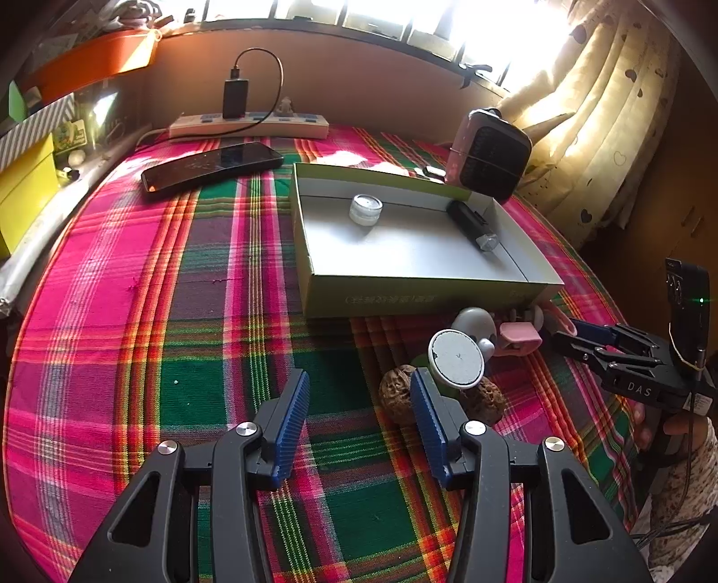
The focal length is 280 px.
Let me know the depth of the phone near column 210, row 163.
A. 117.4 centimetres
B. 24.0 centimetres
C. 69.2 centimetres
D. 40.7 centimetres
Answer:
B. 24.0 centimetres
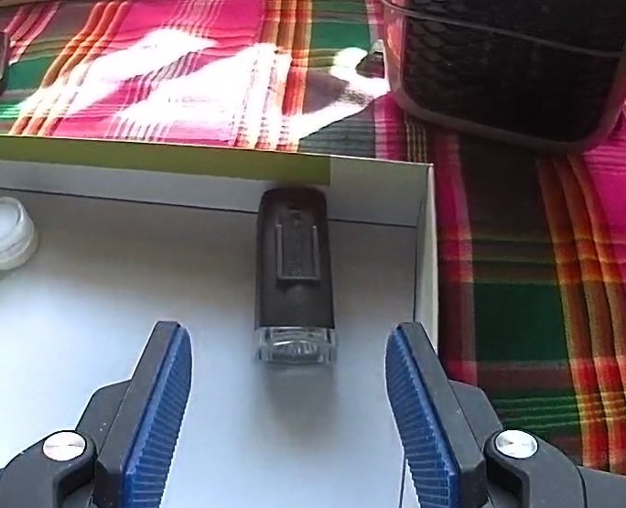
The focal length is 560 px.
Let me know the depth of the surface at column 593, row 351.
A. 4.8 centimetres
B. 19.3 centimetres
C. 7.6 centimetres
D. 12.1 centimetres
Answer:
B. 19.3 centimetres
